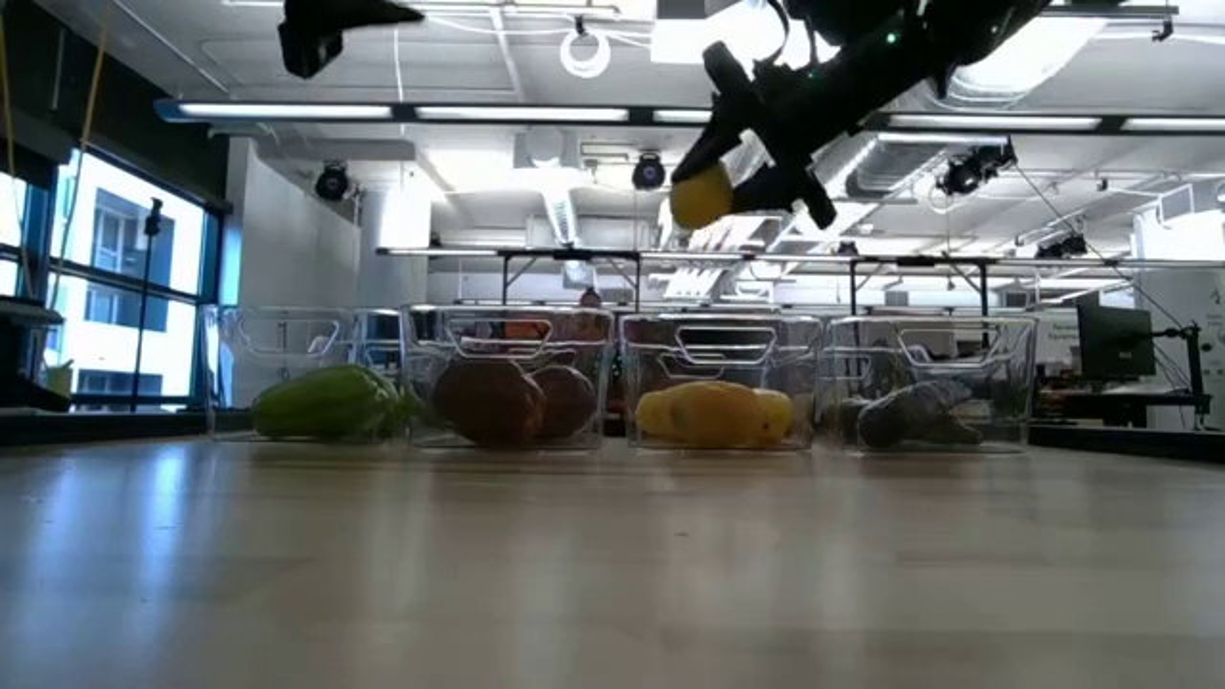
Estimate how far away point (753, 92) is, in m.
0.467
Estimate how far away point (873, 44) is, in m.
0.459
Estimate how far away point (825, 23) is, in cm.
48.6
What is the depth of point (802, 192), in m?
0.551
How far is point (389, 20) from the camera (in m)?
0.427
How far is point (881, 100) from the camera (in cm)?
47.6
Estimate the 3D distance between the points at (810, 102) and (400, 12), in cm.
30.4
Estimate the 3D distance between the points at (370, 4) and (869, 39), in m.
0.357
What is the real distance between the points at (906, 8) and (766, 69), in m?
0.109
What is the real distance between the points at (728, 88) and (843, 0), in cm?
11.3
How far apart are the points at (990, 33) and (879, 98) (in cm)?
8.3
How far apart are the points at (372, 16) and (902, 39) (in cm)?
37.3
